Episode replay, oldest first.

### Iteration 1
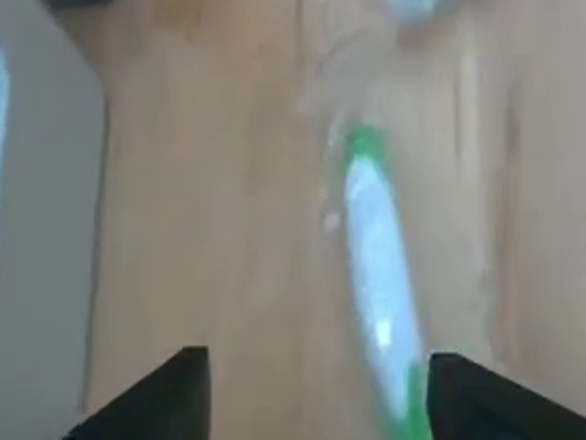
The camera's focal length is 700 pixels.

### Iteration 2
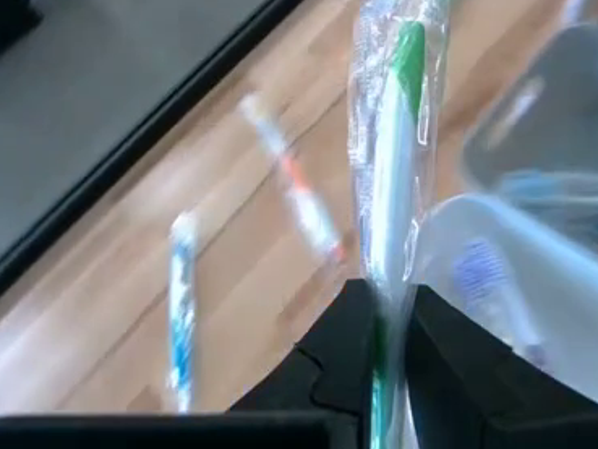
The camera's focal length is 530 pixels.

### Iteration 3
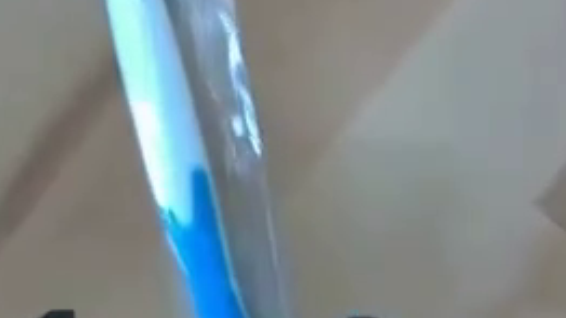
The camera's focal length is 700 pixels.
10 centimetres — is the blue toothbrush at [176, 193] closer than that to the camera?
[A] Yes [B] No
B
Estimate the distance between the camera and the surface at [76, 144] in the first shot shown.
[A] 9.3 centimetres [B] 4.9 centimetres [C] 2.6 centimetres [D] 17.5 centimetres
D
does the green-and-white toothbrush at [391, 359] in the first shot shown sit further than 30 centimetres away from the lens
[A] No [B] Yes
A
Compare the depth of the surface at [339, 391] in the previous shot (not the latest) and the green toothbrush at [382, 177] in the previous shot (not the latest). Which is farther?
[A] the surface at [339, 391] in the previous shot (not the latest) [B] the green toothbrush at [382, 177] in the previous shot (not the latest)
B
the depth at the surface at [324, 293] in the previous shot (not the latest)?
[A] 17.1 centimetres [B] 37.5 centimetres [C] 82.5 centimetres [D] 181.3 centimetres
B
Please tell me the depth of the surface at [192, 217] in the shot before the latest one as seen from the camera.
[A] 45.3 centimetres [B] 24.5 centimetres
A
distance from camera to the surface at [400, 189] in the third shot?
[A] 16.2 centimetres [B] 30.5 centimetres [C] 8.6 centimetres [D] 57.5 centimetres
A
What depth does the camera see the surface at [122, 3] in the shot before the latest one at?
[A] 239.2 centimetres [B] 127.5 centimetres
A
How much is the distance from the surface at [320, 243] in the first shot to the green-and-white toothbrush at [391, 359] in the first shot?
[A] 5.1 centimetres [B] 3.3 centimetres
B
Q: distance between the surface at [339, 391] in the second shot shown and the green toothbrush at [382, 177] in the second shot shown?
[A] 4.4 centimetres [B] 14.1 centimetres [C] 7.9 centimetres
A
